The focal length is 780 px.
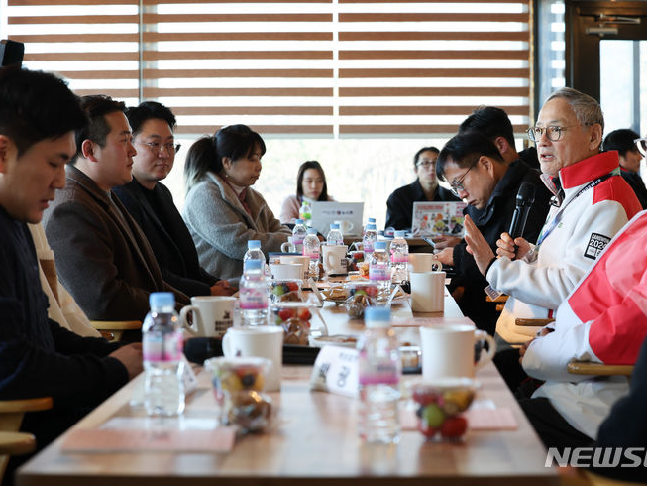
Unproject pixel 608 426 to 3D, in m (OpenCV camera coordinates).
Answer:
(0.43, 0.28, 1.17)

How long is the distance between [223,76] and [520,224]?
4.02m

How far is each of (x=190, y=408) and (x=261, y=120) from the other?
18.4 ft

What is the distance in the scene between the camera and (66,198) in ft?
8.26

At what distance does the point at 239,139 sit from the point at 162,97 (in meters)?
2.49

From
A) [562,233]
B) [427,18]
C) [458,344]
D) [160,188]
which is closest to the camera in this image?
[458,344]

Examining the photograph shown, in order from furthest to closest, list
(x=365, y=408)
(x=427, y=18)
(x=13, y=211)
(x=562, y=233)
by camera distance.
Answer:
(x=427, y=18), (x=562, y=233), (x=13, y=211), (x=365, y=408)

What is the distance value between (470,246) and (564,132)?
0.49m

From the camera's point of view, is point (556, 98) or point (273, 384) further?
point (556, 98)

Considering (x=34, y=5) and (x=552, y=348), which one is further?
(x=34, y=5)

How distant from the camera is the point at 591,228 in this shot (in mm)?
2274

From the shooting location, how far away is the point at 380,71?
6641 mm

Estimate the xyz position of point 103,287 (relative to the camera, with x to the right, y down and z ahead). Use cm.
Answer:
(-69, 14, 247)

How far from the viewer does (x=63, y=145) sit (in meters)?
1.71

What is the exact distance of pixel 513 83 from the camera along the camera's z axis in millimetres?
6695

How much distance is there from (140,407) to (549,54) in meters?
5.93

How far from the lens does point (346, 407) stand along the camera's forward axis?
4.13 ft

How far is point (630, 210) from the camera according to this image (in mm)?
2317

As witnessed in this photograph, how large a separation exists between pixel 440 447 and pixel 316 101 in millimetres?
5863

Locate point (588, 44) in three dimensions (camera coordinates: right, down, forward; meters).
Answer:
(2.18, -1.63, 6.37)

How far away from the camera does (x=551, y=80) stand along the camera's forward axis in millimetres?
6460

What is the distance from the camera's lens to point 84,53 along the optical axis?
262 inches

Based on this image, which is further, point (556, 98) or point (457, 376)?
point (556, 98)
